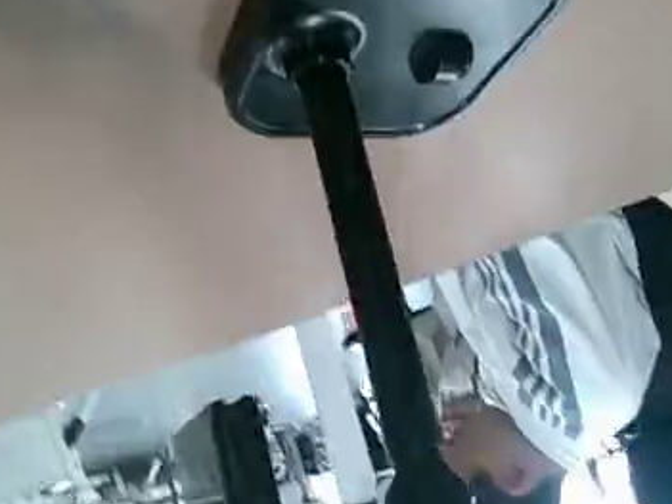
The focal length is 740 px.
Distance of the person at <579, 355> from the lens, in centimetres?

86.0 cm

How far does the point at <496, 202> lie from the point of view of this shot, in centimetres?

54.3 cm

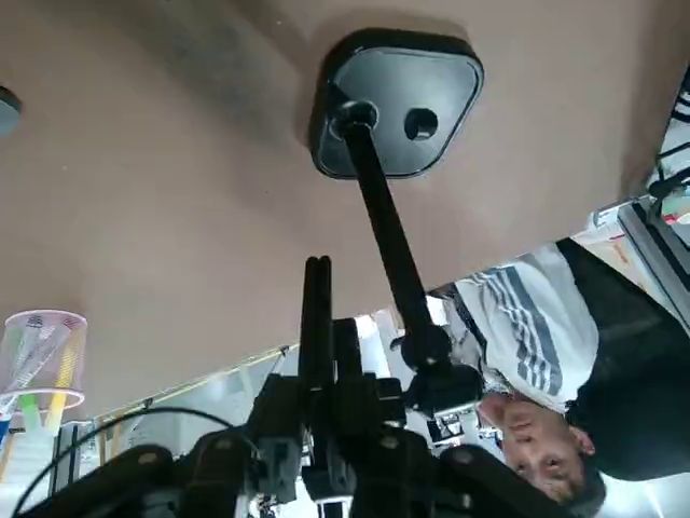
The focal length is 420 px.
Distance of the point at <563, 18> from the lens, in centimetres?

29.4 cm

How far does the striped shirt at <527, 355> lie from the point of view of this shot, in centimetres?

83.7 cm

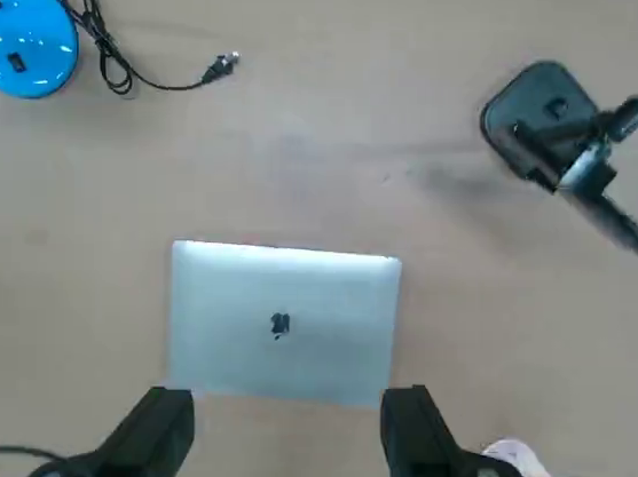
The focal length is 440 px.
Distance of the silver laptop at <282, 319> from the lens, in centimetres?

59.5 cm

How far does the point at <469, 154> lie from the point of view of this shot, in centimetres?

57.8 cm

